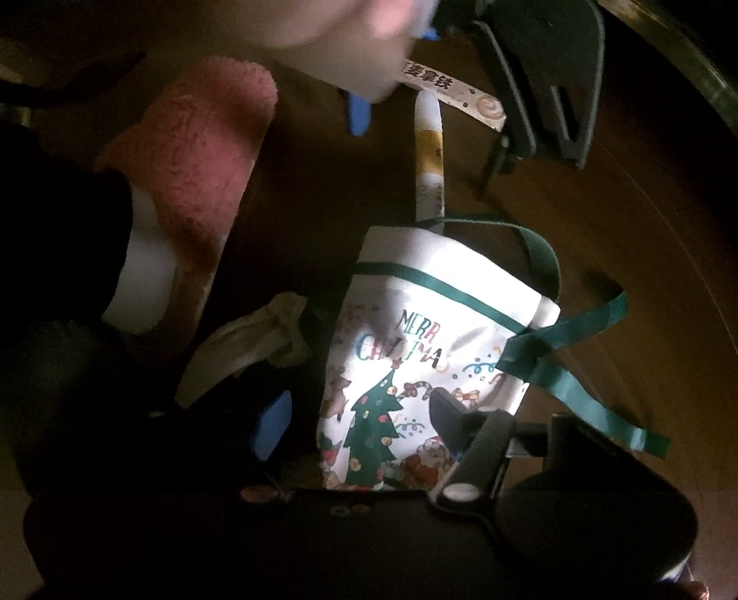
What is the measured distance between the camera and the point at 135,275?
18.0cm

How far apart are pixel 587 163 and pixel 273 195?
24.1 centimetres

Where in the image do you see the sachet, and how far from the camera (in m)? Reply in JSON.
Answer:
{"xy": [456, 99], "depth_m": 0.217}

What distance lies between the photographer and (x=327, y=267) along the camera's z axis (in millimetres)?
237

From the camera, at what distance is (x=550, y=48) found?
0.08 metres

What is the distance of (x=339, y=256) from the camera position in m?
0.23

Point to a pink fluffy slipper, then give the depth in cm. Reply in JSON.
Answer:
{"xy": [199, 161], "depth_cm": 19.7}

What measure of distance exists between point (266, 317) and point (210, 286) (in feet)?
0.18

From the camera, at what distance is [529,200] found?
0.685 feet

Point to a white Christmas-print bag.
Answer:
[415,323]

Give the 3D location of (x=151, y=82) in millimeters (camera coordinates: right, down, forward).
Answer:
(-261, -287, 295)

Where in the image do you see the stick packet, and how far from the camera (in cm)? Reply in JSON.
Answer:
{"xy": [428, 138], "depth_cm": 20.8}

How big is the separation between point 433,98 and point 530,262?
0.14 metres

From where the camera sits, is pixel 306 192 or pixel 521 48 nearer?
pixel 521 48

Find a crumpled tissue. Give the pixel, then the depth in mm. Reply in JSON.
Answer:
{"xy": [249, 336], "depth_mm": 216}

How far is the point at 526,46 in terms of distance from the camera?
87 millimetres

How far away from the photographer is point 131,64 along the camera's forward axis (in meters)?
0.31

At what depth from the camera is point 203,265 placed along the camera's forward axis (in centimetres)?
22.2

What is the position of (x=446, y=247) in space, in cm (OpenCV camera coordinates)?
(3.9, -3.1, 15.4)

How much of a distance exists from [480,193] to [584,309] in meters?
0.11

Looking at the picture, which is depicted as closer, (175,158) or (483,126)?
(175,158)

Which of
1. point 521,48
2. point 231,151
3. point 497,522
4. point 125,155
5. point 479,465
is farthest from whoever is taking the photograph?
point 231,151
